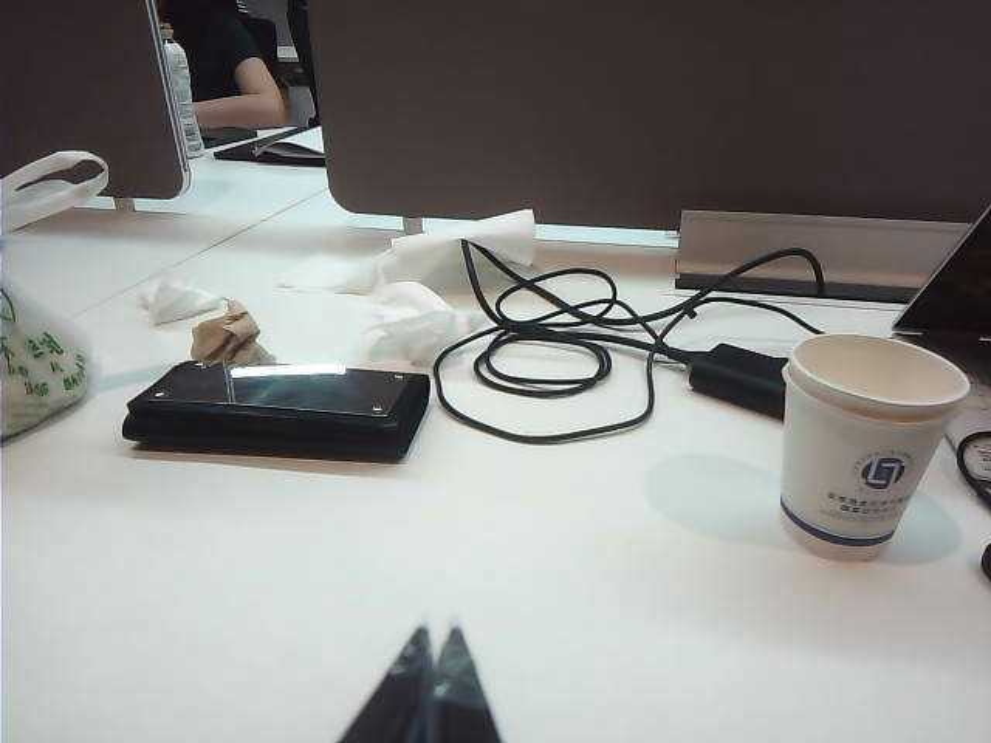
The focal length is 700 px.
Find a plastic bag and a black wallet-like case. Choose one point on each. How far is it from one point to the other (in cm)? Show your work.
Plastic bag: at (31, 356), depth ≈ 45.4 cm
Black wallet-like case: at (281, 409), depth ≈ 42.9 cm
Difference across the image ≈ 17.1 cm
Depth difference = 45.4 - 42.9 = 2.5 cm
Straight-line distance = sqrt(difference across the image^2 + depth difference^2) = sqrt(17.1^2 + 2.5^2) = 17.3 cm
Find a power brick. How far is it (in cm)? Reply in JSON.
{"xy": [742, 376], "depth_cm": 48.2}
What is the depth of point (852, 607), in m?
0.322
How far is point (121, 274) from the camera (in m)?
0.731
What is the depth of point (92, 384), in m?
0.514
